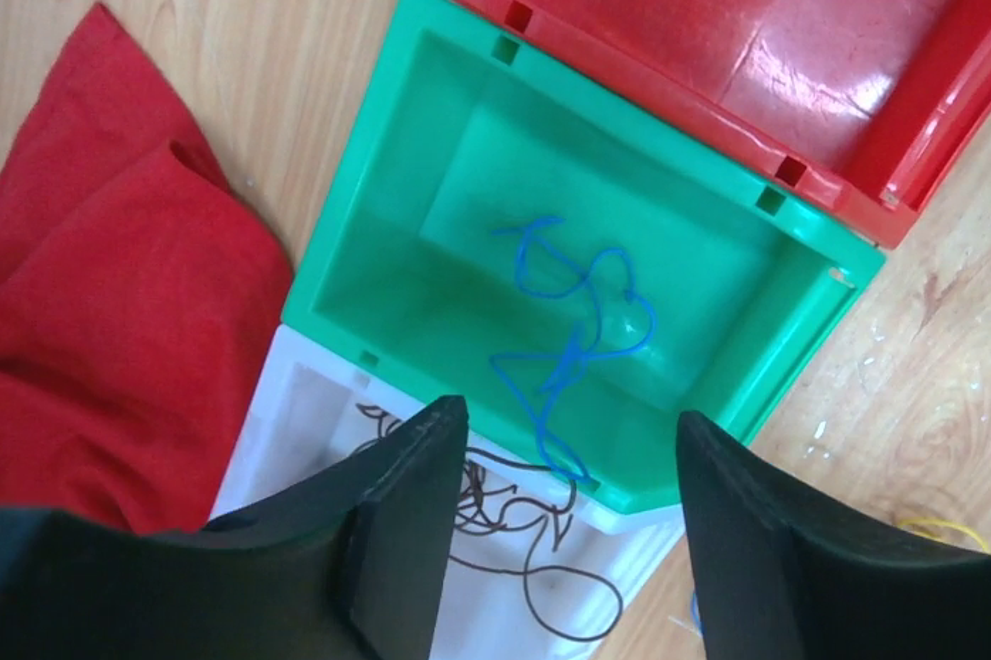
1. What's the distance from my viewpoint to the red cloth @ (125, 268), in inches? Answer in a sentence.
The camera is 10.7 inches from the red cloth.
2. Camera view: the red cloth left or right of the gripper? Tell me briefly.
Should be left.
